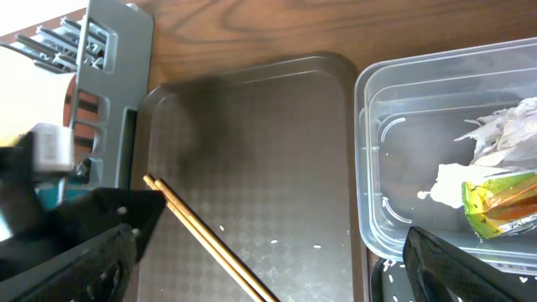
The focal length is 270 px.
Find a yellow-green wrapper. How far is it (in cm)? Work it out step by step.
Pixel: (499, 201)
Endpoints: (497, 177), (506, 233)
Apparent size = √((506 - 497)² + (233 - 177)²) = 57 px
Physical size ≈ 4.3 cm
Distance = focal length · physical size / apparent size = 270 · 4.3 / 57 = 20.4 cm
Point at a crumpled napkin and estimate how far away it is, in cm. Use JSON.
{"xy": [503, 135], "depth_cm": 21.8}
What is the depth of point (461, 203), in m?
0.228
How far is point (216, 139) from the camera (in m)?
0.348
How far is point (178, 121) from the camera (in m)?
0.377
